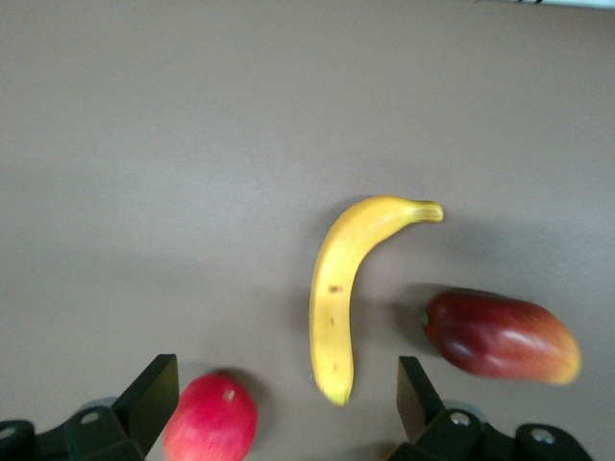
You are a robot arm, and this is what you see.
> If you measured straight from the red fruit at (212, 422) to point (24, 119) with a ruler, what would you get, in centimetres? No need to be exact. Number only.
33
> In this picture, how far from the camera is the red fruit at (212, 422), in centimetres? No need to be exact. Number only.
29
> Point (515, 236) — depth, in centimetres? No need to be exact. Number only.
32
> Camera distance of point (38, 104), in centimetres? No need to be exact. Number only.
35
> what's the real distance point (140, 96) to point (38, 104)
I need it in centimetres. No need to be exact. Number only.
10
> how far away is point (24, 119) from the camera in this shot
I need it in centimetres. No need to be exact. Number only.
35
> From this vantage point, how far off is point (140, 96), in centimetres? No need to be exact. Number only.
34
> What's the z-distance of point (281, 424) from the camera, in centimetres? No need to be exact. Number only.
35
